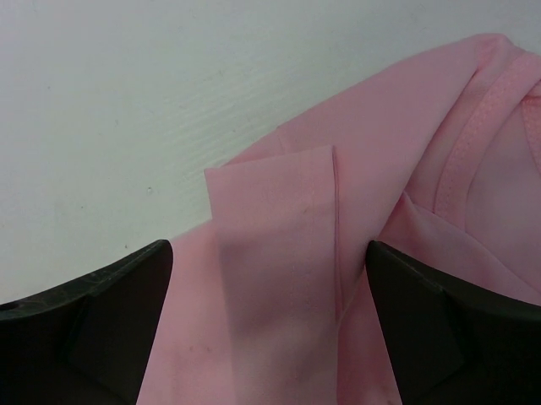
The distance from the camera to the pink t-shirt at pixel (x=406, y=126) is 0.154 meters.
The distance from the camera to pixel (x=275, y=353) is 0.157 meters.
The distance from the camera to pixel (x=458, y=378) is 0.074 meters.
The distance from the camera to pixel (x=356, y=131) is 0.161 meters.
